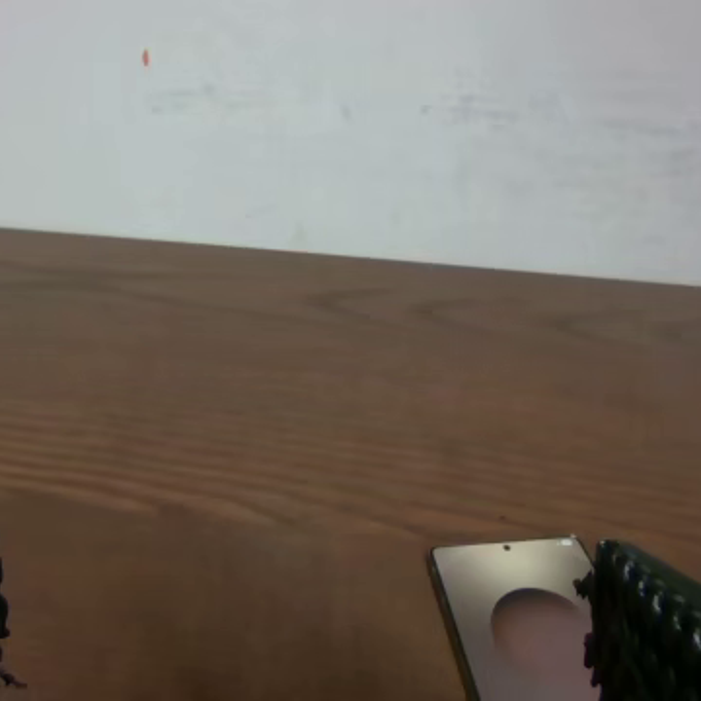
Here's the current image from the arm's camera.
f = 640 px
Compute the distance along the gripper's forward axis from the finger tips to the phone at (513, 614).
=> 5.1 in
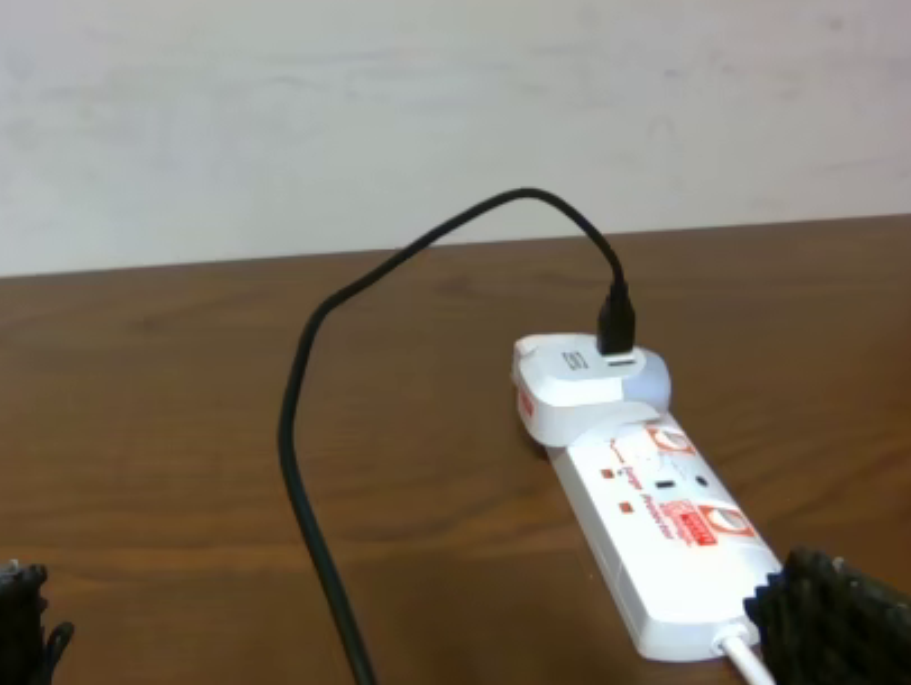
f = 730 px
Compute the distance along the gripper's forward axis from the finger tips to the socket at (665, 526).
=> 6.8 in
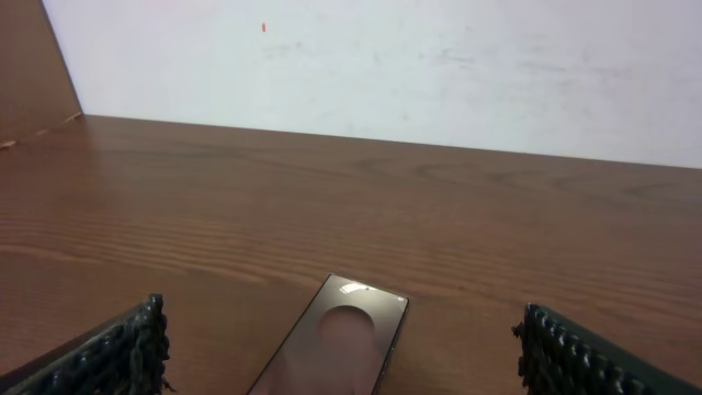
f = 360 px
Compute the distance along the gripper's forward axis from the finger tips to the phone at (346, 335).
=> 5.1 in
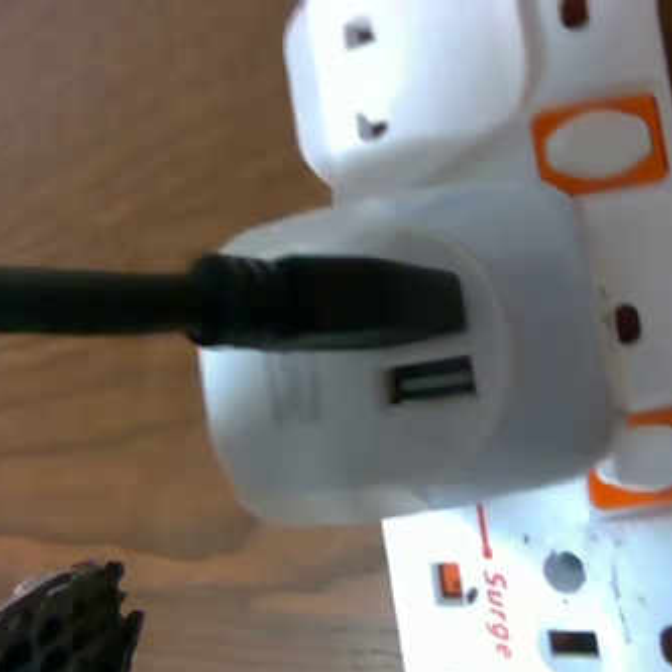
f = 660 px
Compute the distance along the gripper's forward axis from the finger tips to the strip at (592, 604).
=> 0.6 in
